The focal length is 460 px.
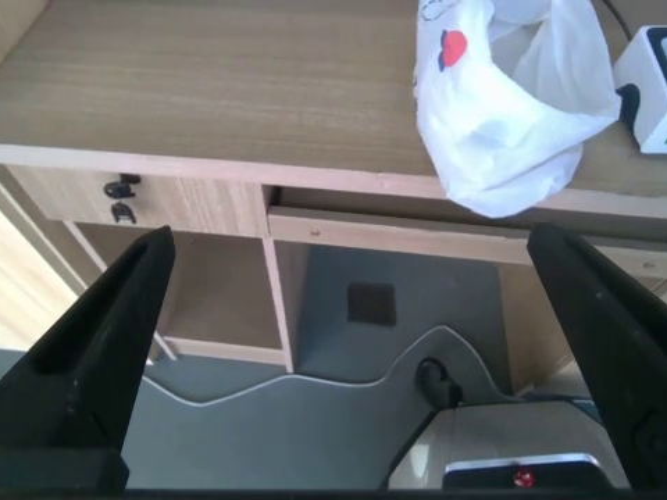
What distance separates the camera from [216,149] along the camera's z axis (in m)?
0.450

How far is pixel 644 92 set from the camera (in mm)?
458

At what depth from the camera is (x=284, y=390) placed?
102.7cm

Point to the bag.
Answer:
(509, 113)

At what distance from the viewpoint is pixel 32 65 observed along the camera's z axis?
0.516m

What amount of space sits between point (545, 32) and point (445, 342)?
2.394 ft

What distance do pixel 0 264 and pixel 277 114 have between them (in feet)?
1.649

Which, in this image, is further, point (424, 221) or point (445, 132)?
point (424, 221)

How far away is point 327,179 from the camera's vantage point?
1.481 feet

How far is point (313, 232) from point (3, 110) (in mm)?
365

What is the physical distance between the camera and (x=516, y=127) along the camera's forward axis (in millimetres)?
348

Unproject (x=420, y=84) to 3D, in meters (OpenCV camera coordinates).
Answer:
(0.071, -0.137, 0.388)

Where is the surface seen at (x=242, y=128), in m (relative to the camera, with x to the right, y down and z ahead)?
(-0.094, -0.124, 0.468)

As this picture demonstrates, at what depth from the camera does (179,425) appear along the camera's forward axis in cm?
97.6

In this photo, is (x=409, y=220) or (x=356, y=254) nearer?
(x=409, y=220)

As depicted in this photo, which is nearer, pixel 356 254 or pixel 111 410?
pixel 111 410

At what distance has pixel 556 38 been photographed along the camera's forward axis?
525 mm

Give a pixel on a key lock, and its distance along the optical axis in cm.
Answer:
(122, 195), 48.5 cm

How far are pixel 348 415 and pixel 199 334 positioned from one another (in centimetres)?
37.0
